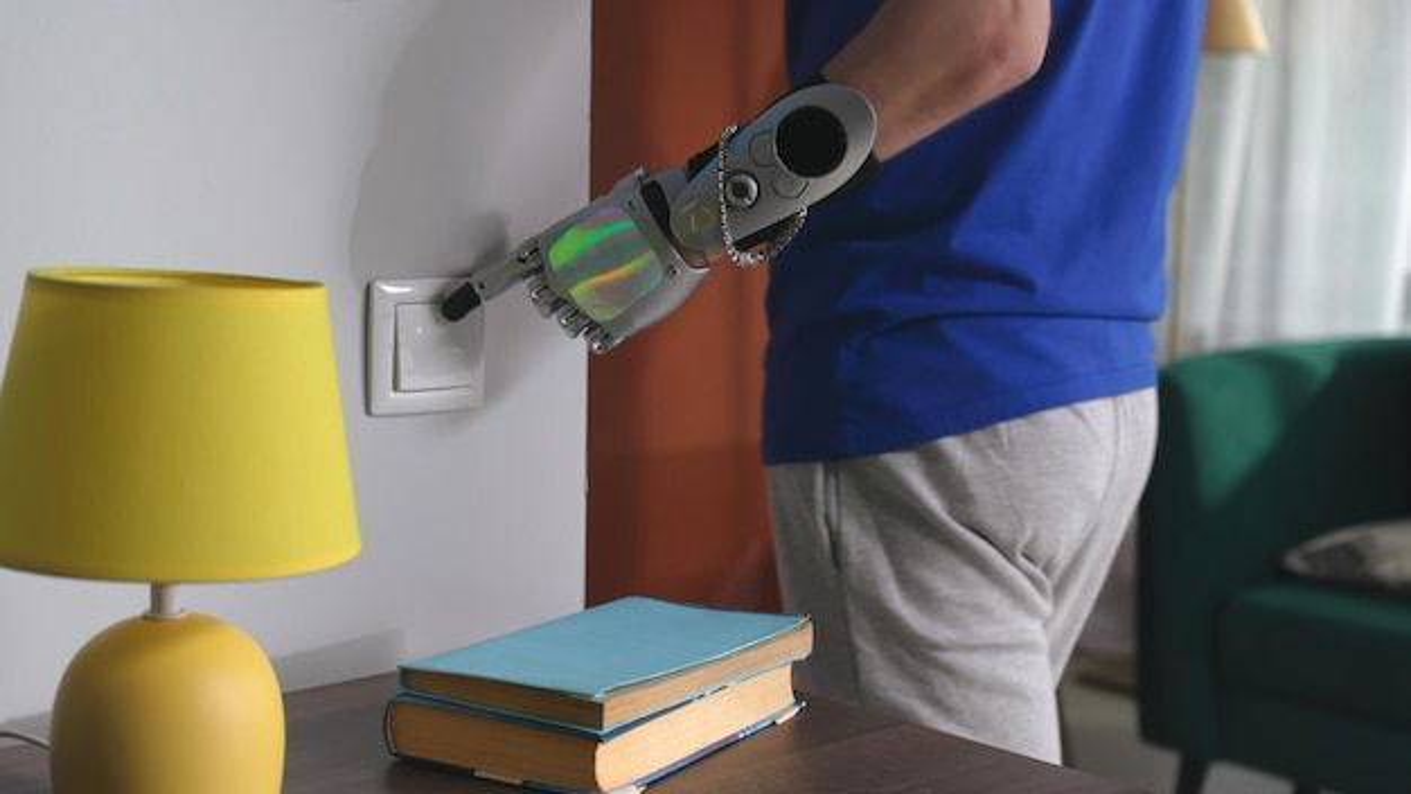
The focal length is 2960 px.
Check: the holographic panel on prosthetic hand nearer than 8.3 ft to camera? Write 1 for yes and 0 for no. 1
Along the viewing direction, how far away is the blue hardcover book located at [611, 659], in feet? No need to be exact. roughly 5 ft
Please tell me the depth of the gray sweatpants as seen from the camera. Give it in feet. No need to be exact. roughly 6 ft
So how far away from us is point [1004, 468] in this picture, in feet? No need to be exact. roughly 6 ft
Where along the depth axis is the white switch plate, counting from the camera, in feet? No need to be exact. roughly 6 ft
